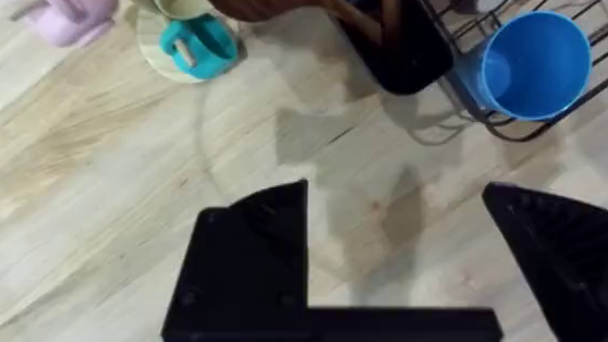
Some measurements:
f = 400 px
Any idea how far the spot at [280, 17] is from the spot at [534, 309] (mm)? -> 415 millimeters.
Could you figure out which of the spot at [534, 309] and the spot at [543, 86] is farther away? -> The spot at [534, 309].
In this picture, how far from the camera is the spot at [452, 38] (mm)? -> 393 millimeters.
